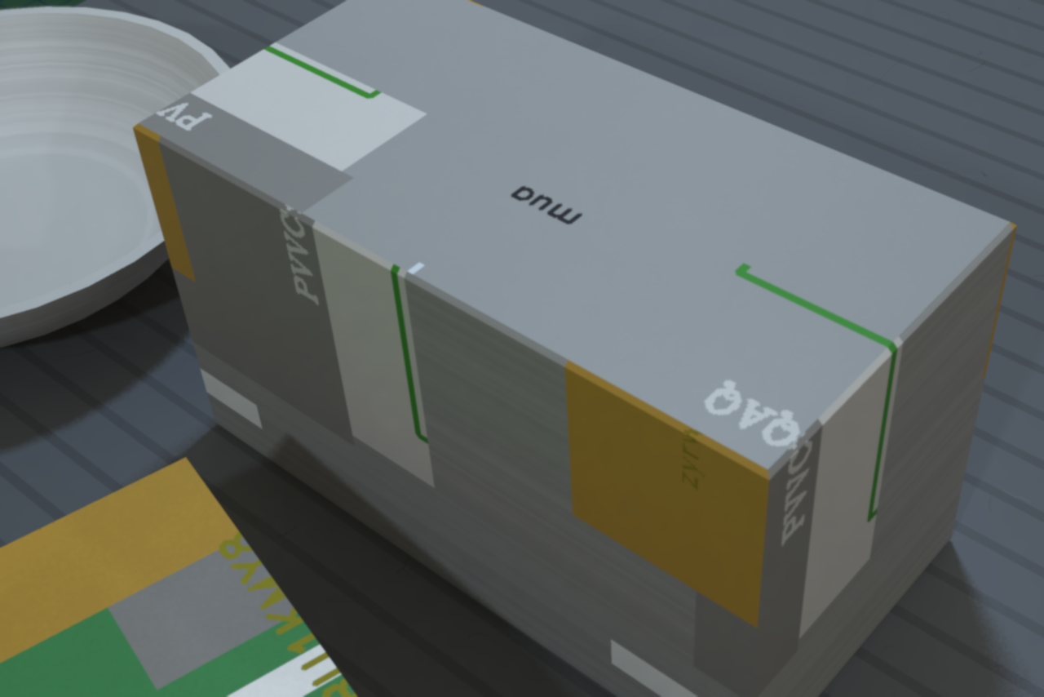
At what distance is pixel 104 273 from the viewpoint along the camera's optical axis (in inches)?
11.93

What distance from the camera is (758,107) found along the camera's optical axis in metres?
0.383

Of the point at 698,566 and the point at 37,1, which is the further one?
the point at 37,1

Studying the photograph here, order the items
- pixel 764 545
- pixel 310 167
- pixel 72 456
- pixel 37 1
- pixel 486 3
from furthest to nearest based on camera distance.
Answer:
1. pixel 37 1
2. pixel 486 3
3. pixel 72 456
4. pixel 310 167
5. pixel 764 545

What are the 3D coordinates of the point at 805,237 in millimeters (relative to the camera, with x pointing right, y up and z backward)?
(43, 17, -228)

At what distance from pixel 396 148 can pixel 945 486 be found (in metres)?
0.110

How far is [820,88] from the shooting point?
0.388m

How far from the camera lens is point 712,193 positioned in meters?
0.237

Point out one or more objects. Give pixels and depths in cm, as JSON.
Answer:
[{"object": "box", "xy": [583, 337], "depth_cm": 21.5}]

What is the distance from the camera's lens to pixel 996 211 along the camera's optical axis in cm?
34.8

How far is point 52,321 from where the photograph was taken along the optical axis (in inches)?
12.08

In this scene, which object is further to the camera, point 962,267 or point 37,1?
point 37,1

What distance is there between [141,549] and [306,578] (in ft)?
0.149

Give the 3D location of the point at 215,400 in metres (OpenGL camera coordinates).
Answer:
(-0.061, -0.010, -0.305)

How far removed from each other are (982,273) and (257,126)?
12.1cm

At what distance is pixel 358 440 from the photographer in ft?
0.887

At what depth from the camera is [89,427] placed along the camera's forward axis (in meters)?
0.314
